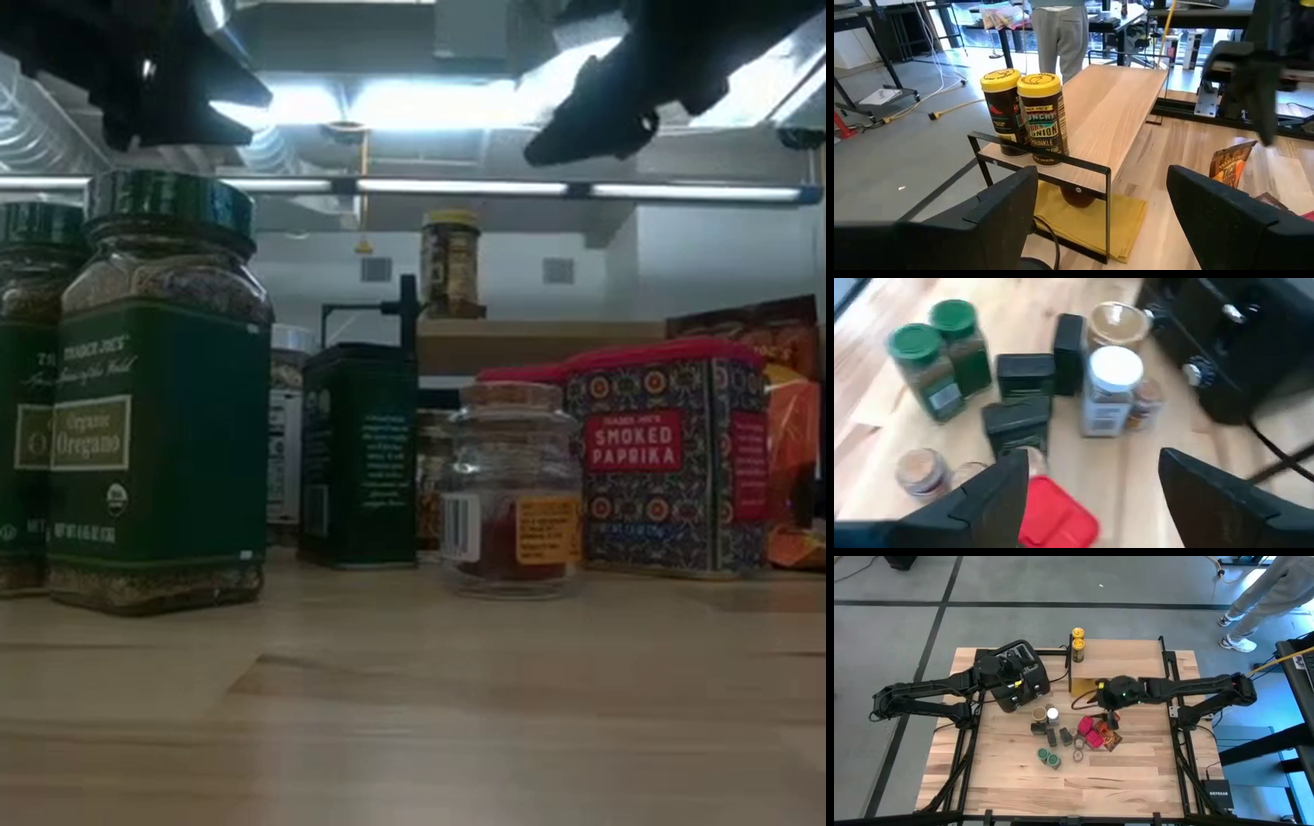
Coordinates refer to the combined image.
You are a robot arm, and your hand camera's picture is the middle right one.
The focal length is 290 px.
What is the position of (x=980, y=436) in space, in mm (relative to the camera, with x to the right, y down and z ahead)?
(-105, 27, 330)

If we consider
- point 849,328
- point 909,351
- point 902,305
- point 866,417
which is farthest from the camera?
point 902,305

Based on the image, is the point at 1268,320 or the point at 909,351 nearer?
the point at 909,351

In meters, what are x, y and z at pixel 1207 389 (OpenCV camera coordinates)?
(0.159, -0.029, 0.358)

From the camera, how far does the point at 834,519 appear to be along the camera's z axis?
26.9cm

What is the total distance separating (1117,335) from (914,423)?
24.4 centimetres

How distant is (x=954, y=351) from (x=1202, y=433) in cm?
29.5

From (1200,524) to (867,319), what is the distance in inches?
19.47

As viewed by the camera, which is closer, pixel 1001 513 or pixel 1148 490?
pixel 1001 513

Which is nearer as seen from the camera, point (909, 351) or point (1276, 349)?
point (909, 351)

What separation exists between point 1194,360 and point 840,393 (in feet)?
1.401

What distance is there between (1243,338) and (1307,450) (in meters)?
0.131

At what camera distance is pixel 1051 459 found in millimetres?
323

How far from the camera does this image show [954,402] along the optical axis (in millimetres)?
319

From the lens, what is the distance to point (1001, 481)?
3.03 inches

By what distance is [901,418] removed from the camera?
13.10 inches

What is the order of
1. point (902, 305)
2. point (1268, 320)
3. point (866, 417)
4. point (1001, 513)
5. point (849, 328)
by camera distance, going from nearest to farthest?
point (1001, 513) → point (1268, 320) → point (866, 417) → point (849, 328) → point (902, 305)

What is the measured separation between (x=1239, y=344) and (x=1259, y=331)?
2.5 cm

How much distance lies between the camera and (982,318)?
1.425 ft

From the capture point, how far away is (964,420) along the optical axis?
33.9 cm

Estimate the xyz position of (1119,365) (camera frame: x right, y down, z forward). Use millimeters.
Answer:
(40, -42, 264)

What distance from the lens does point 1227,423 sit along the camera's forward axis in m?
0.365

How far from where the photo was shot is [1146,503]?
0.306 meters
